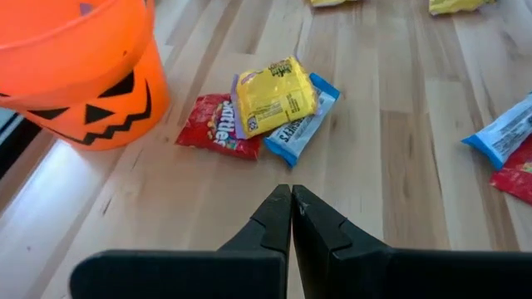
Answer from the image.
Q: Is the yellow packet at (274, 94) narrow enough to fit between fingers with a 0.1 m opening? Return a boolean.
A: true
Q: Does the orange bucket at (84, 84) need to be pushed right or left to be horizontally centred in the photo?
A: right
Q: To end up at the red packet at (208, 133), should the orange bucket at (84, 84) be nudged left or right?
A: right
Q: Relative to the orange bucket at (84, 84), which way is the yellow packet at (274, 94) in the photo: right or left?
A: right
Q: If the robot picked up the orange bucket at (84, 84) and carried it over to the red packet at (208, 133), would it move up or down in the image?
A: down
